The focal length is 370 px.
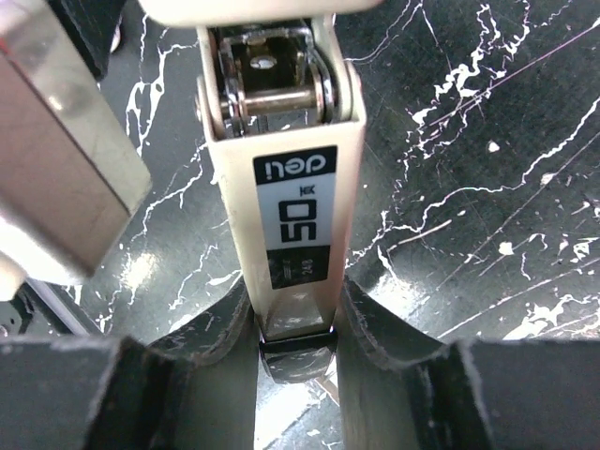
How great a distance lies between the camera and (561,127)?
0.159 metres

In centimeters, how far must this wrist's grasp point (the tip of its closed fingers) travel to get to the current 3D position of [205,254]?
11.8

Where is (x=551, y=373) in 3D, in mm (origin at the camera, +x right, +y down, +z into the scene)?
(22, 13, 32)

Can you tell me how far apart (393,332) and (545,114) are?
0.139m

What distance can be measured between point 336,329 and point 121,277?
0.252 m

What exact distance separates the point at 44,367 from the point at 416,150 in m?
0.179

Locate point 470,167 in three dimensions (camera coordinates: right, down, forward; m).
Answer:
(0.080, -0.030, 0.176)

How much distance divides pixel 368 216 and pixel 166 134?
0.478 feet

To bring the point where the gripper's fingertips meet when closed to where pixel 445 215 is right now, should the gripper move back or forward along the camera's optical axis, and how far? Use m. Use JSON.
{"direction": "forward", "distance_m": 0.035}

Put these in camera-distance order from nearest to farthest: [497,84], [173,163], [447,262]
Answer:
1. [497,84]
2. [447,262]
3. [173,163]

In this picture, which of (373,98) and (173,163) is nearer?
(373,98)

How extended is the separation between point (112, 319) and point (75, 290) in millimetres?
46

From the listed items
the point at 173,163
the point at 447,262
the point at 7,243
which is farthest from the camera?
the point at 173,163

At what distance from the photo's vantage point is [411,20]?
6.89 inches

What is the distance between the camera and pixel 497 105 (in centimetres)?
16.7

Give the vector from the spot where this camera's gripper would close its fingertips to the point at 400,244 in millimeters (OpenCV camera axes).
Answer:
(53, -11, 46)

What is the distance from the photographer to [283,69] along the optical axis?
0.068 metres

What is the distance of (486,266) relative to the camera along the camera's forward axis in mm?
181

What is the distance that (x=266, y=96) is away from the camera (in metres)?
0.063

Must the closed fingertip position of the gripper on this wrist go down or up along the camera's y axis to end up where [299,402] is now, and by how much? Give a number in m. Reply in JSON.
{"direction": "down", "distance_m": 0.094}

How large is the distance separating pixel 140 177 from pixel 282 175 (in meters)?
0.028

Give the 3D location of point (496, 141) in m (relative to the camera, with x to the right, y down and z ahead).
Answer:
(0.090, -0.041, 0.170)

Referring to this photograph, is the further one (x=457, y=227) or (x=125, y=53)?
(x=125, y=53)

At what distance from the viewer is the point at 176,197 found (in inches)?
9.83

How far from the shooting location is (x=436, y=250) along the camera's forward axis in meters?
0.188

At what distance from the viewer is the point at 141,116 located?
250mm

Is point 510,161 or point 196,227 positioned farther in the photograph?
point 196,227
